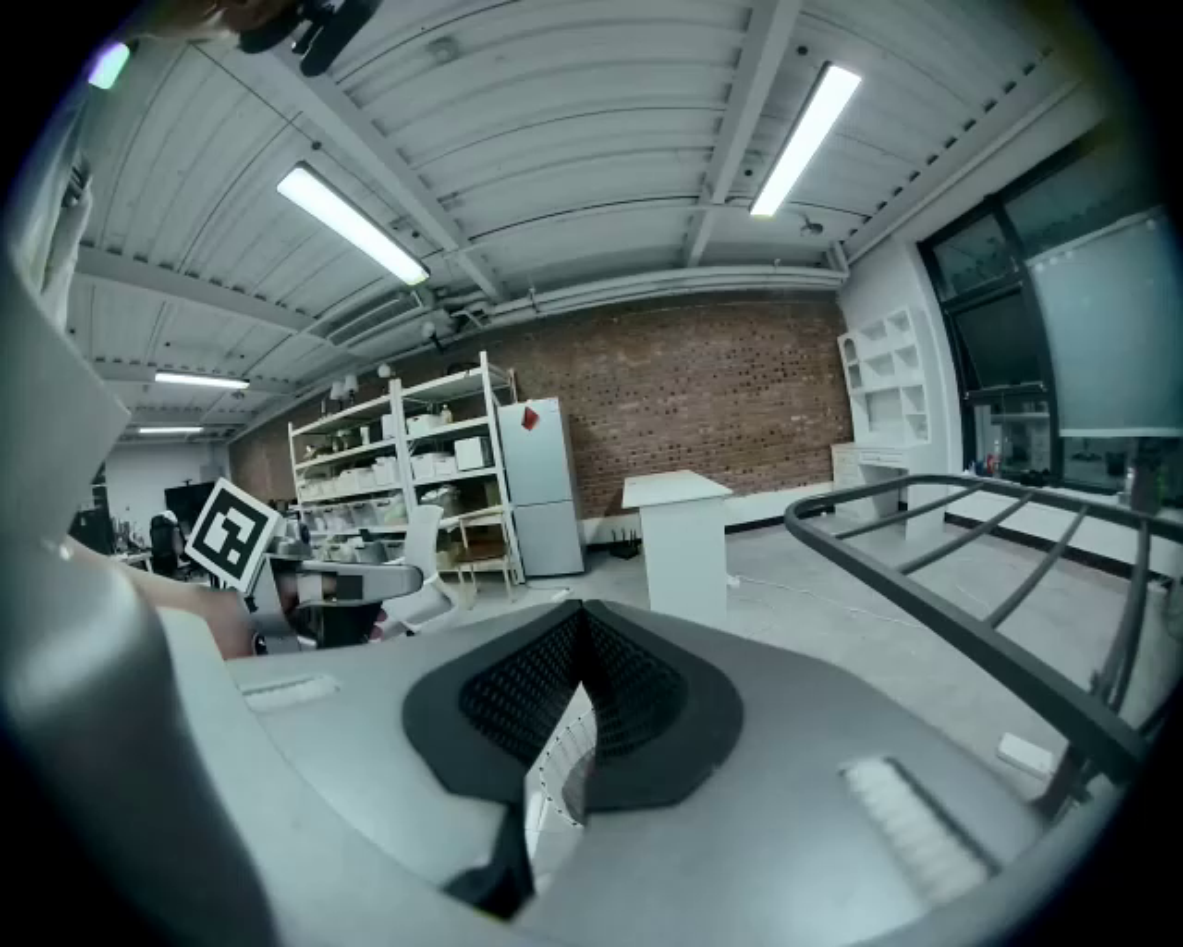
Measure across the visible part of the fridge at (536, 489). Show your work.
True size ~ 55.4 cm
Edge pixels: (509, 493), (575, 484)
Size in pixels = sqrt((575 - 509)**2 + (493 - 484)**2) = 67 px
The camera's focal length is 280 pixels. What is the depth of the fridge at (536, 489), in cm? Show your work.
Depth = focal length * true size / size in pixels = 280 * 55.4 / 67 = 231.5 cm
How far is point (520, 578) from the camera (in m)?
2.235
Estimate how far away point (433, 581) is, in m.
1.199
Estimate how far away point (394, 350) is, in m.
2.729
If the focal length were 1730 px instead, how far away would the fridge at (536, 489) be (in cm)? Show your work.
Depth = focal length * true size / size in pixels = 1730 * 55.4 / 67 = 1430.5 cm
